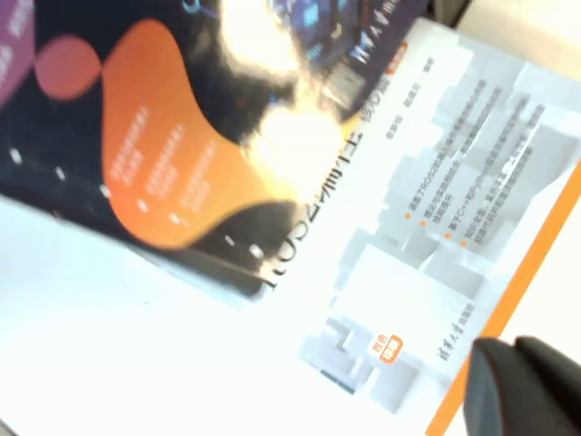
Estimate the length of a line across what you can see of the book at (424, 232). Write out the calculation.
Actual size: about 19.7 cm
Edges: (337, 385), (523, 60)
Apparent size = sqrt((523 - 337)^2 + (385 - 60)^2) = 374 px
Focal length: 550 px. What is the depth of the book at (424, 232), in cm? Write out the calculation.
Depth = focal length * actual size / apparent size = 550 * 19.7 / 374 = 29.0 cm
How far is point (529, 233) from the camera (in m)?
0.276
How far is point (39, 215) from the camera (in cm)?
40.8
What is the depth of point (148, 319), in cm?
37.4
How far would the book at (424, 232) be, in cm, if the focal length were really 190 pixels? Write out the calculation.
Depth = focal length * actual size / apparent size = 190 * 19.7 / 374 = 10.0 cm
